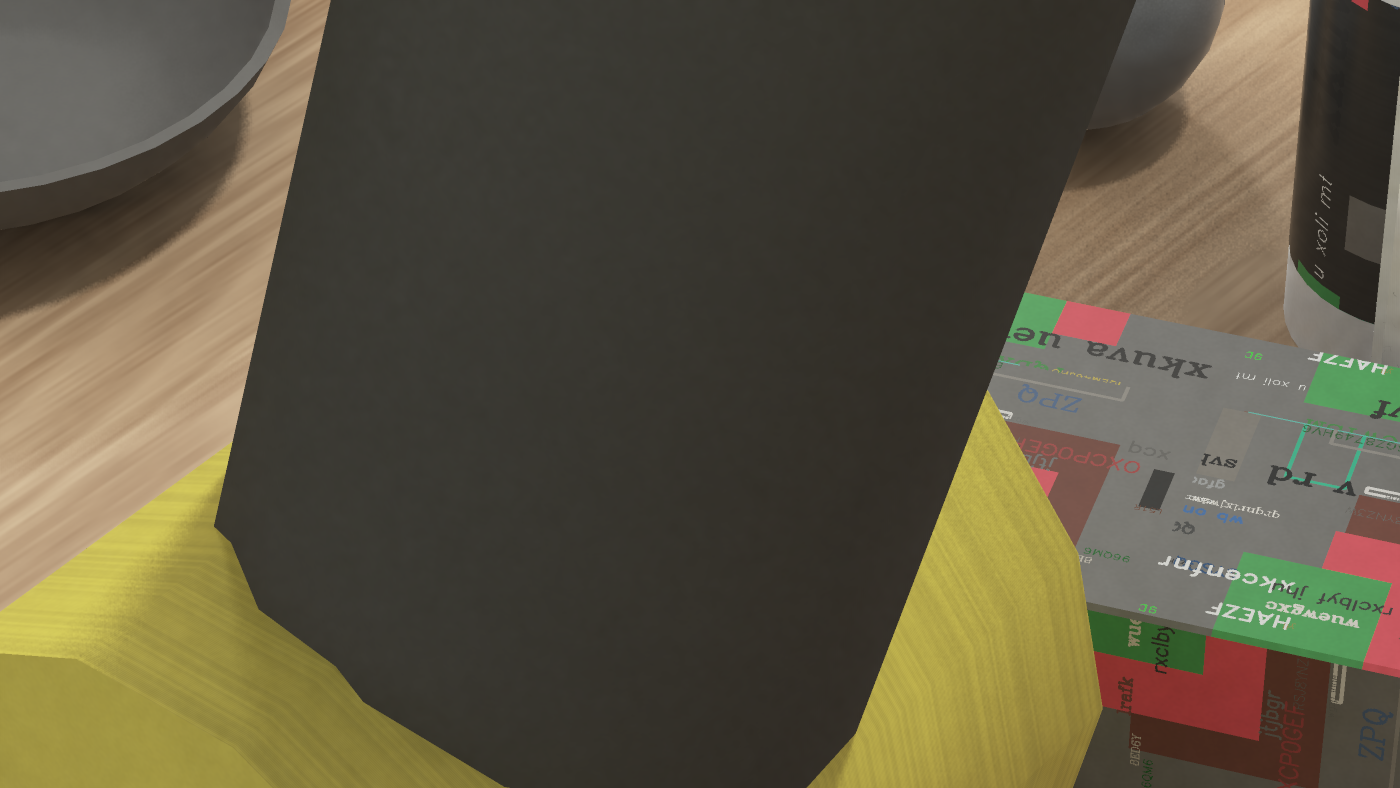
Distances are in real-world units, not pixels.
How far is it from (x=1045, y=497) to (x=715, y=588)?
97 millimetres

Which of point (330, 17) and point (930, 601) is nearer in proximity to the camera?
point (330, 17)

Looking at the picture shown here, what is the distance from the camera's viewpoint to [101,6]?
0.995m

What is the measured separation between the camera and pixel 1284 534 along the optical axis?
77.7 cm

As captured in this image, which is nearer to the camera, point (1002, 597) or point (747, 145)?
point (747, 145)

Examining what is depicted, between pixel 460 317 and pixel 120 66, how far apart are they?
0.449 m

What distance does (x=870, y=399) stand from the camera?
1.818ft

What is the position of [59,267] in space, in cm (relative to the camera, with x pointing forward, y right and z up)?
(94.0, -11.7, 2.3)

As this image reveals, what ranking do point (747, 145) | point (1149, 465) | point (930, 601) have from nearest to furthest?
point (747, 145) < point (930, 601) < point (1149, 465)

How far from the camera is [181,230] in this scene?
3.114ft

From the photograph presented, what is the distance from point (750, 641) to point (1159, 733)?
20.5 centimetres

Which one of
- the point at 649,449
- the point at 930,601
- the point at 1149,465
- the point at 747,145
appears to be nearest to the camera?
the point at 747,145

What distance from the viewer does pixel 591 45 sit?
20.20 inches

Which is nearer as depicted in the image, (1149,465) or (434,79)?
(434,79)

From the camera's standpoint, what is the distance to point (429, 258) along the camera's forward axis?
546mm

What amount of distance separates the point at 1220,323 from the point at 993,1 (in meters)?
0.424

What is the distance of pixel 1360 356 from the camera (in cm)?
90.8

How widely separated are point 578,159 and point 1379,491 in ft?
0.945

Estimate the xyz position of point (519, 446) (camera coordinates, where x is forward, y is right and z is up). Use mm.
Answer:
(556, -20, -6)

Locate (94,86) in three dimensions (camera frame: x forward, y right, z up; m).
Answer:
(0.979, -0.115, 0.059)

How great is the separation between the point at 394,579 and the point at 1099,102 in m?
0.393

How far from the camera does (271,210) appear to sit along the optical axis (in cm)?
95.4

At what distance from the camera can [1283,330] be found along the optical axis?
92.5 cm
